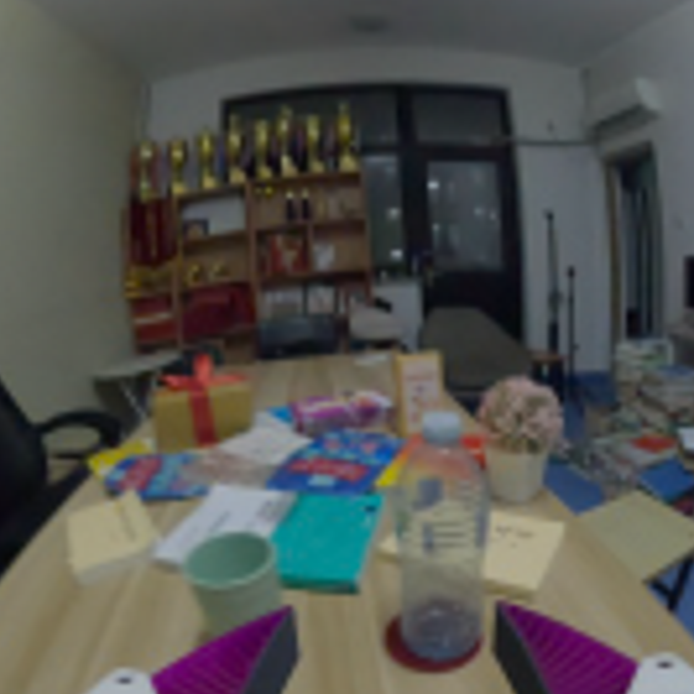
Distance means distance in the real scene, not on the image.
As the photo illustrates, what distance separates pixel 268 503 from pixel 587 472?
2.136 metres

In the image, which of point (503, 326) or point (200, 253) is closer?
point (200, 253)

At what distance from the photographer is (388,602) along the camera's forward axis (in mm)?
407

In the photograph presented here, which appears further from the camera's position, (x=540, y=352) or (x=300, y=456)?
(x=540, y=352)

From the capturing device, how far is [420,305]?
3.499 metres

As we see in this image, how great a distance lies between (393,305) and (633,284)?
207.7 centimetres

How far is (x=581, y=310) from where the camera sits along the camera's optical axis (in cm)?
361.4

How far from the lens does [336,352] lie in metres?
2.675

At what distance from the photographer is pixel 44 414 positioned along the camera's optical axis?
205.4cm

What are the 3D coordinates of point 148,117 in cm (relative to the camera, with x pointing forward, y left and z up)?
(319.7, 168.8, 201.6)

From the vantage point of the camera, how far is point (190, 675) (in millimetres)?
88

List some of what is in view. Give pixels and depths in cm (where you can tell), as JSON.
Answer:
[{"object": "black office chair", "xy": [7, 435], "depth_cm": 134.1}, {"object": "greenish bowl", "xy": [232, 560], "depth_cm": 37.7}, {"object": "teal book", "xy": [326, 540], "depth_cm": 50.9}, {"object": "clear glass cup", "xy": [440, 592]}, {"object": "shelf", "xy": [258, 232], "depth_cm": 325.9}]

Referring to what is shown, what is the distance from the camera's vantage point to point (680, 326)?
228.6 centimetres

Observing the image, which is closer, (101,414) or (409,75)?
(101,414)

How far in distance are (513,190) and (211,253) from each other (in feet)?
8.025

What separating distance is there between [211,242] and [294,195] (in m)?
0.703

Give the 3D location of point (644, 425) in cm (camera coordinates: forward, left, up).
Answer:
(199.3, -154.6, -34.8)

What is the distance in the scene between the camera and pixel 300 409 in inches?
36.41
